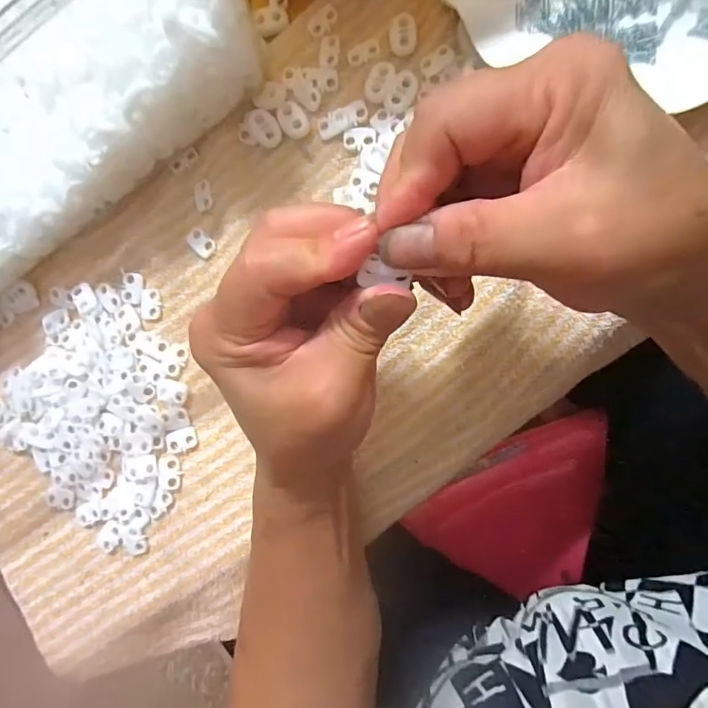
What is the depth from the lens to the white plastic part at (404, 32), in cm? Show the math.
Edges: (402, 12), (402, 57)
Physical span across the line of sight ≈ 2.4 cm
Span in pixels = 57 − 12 = 45 px
Focal length ≈ 490 px
Depth = focal length × physical span ÷ span in pixels = 490 × 2.4 ÷ 45 = 26.1 cm
